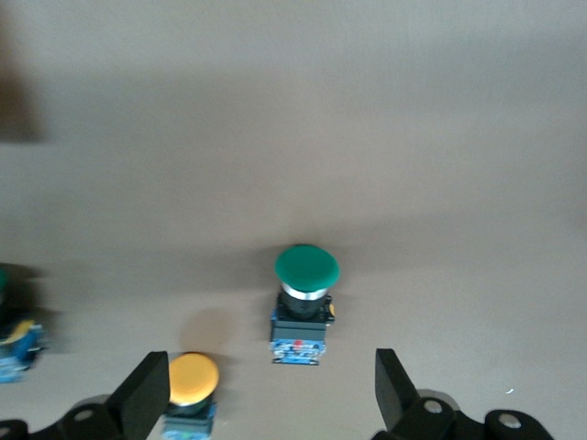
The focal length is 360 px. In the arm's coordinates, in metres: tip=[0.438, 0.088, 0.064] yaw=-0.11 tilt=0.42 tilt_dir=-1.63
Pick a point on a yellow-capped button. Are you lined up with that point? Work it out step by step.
Yellow-capped button: at (194, 375)
Going straight down, the gripper lands at: (277, 261)
Gap right in the image ≈ -0.062 m
Gap up in the image ≈ -0.082 m
Image right, in the arm's axes = (cos(yaw), sin(yaw)) = (cos(-0.11), sin(-0.11)) = (0.994, -0.110)
Image up, in the arm's axes = (-sin(yaw), cos(yaw)) = (0.110, 0.994)
Move = gap right · image right + gap up · image up = -0.062 · (0.994, -0.110) + (-0.082) · (0.110, 0.994) = (-0.071, -0.075) m
Goal = tip + move = (0.438, 0.088) + (-0.071, -0.075) = (0.367, 0.013) m
Distance to move = √((-0.071)² + (-0.075)²) = 0.103 m
Lined up (within 0.02 m)? 0.103 ≥ 0.02, so no
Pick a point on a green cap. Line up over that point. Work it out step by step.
Green cap: at (306, 268)
Going straight down, the gripper lands at: (277, 261)
Gap right in the image ≈ 0.018 m
Gap up in the image ≈ 0.011 m
Image right, in the arm's axes = (cos(yaw), sin(yaw)) = (cos(-0.11), sin(-0.11)) = (0.994, -0.110)
Image up, in the arm's axes = (-sin(yaw), cos(yaw)) = (0.110, 0.994)
Move = gap right · image right + gap up · image up = 0.018 · (0.994, -0.110) + 0.011 · (0.110, 0.994) = (0.019, 0.009) m
Goal = tip + move = (0.438, 0.088) + (0.019, 0.009) = (0.457, 0.097) m
Distance to move = √(0.019² + 0.009²) = 0.021 m
Lined up before the move (within 0.02 m)? 0.021 ≥ 0.02, so no
